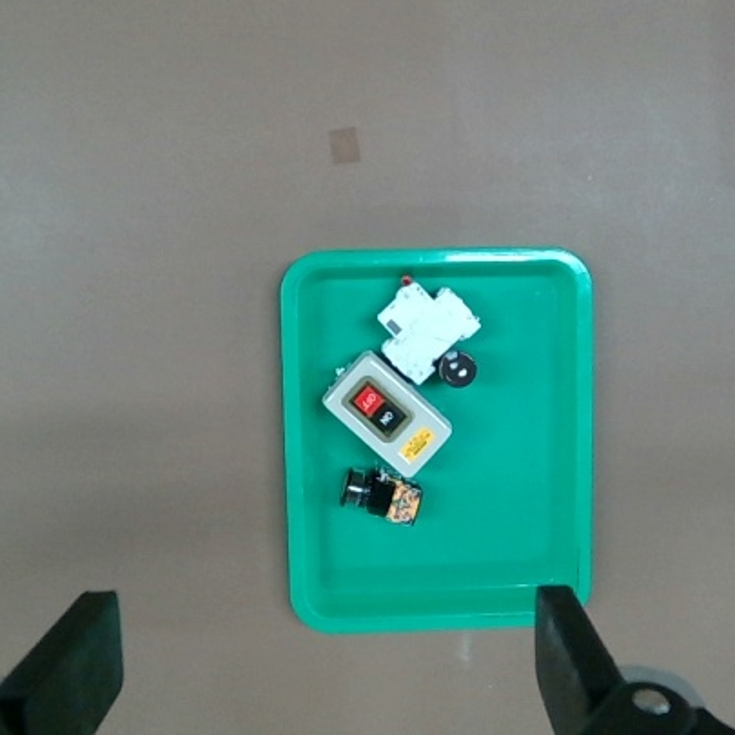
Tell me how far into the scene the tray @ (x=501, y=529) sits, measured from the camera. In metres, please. It's about 0.633 metres away.
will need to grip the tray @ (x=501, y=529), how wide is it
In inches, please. Around 10.3 inches across.
